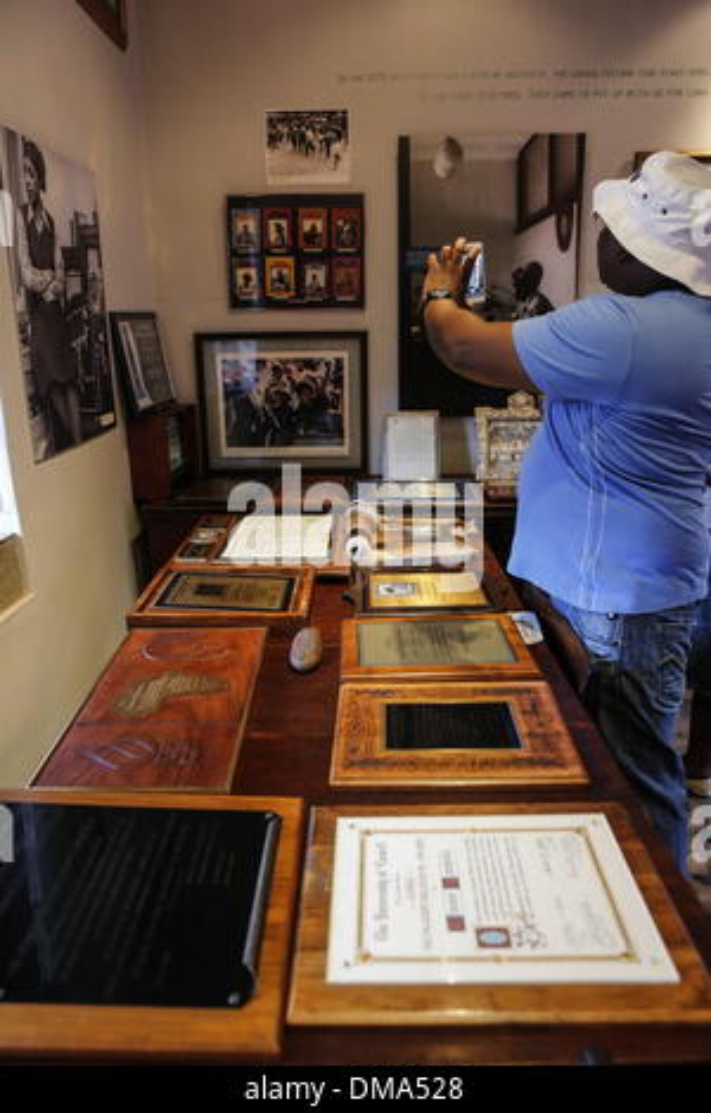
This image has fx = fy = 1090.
<question>1 foot wide hole, the framed photo on wall located at [283, 399] pass or not</question>
<answer>no</answer>
<question>Length of the dark framed document located at [451, 737]? (in feet)</question>
<answer>1.2 feet</answer>
<question>What's your best estimate of how long the certificate with seal located at [489, 903] is? (in feet)</question>
<answer>1.3 feet</answer>
